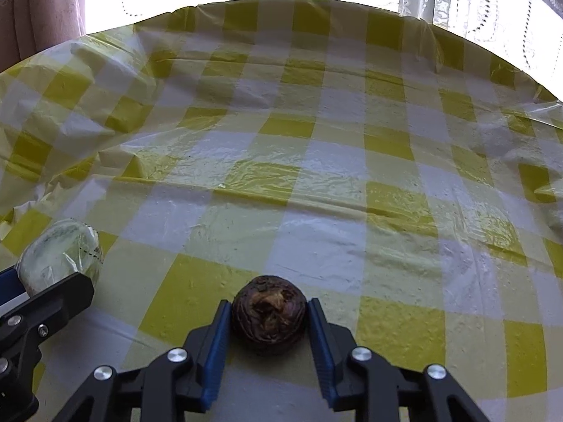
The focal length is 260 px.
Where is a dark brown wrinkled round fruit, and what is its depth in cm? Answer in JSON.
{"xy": [269, 320], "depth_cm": 10.3}
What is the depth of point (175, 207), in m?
0.183
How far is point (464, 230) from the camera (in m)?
0.163
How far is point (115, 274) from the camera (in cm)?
14.6
